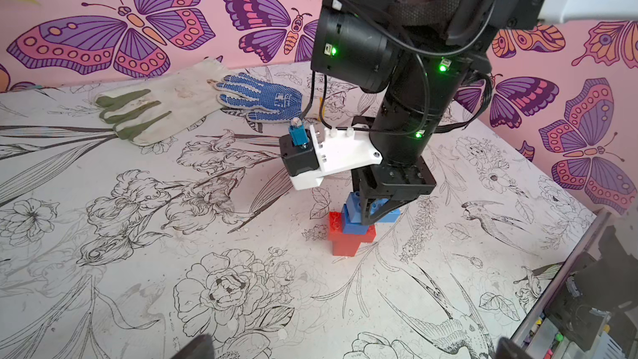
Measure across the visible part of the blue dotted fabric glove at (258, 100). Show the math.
Actual size ≈ 16.7 cm
Edge pixels: (217, 88), (300, 113)
Size in pixels = √((300 - 217)² + (113 - 88)²) = 87 px
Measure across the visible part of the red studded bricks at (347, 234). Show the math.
Actual size ≈ 6.7 cm
Edge pixels: (328, 233), (375, 236)
Size in pixels = √((375 - 328)² + (236 - 233)²) = 47 px
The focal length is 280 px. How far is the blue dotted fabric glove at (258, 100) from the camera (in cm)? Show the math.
Distance = focal length × actual size / size in pixels = 280 × 16.7 / 87 = 53.7 cm
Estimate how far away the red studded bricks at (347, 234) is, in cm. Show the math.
Distance = focal length × actual size / size in pixels = 280 × 6.7 / 47 = 39.9 cm
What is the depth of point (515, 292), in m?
0.45
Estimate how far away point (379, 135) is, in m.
0.27
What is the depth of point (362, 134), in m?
0.28
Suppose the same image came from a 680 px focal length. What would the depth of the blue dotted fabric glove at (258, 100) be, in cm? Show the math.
Distance = focal length × actual size / size in pixels = 680 × 16.7 / 87 = 130.5 cm
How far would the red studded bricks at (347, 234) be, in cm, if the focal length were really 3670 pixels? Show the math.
Distance = focal length × actual size / size in pixels = 3670 × 6.7 / 47 = 523.2 cm
